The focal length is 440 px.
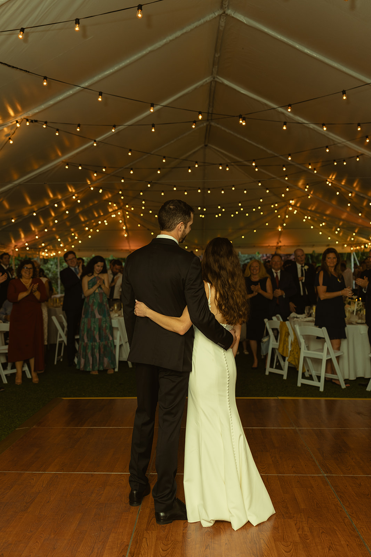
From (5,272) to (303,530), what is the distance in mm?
4711

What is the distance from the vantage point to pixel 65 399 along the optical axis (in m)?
4.62

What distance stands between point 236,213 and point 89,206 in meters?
4.56

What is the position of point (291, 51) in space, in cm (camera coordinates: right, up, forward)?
(141, 304, 594)

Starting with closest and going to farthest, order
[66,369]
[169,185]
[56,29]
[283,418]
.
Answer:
[283,418], [56,29], [66,369], [169,185]

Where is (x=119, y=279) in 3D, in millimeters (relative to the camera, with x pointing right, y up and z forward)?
(-1094, -14, 7406)

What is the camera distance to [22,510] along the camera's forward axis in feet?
7.72

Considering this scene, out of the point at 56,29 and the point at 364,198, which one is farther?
the point at 364,198

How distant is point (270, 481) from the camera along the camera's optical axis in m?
2.65

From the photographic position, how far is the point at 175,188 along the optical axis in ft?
40.6

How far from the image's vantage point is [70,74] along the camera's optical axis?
5844 mm

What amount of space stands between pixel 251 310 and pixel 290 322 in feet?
2.19

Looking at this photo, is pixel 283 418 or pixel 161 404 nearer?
pixel 161 404

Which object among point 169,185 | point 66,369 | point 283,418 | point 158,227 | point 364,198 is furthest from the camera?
point 158,227

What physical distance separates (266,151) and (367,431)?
24.5ft

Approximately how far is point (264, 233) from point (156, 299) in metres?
13.0

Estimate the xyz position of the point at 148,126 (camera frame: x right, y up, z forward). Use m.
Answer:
(-0.71, 2.92, 8.56)

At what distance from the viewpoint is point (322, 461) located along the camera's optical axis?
2.93 m

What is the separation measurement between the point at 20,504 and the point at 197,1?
19.1 feet

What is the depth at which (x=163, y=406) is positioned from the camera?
7.20ft

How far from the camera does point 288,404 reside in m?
4.28

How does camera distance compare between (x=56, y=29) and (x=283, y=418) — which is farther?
(x=56, y=29)

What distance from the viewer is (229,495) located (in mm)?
2160
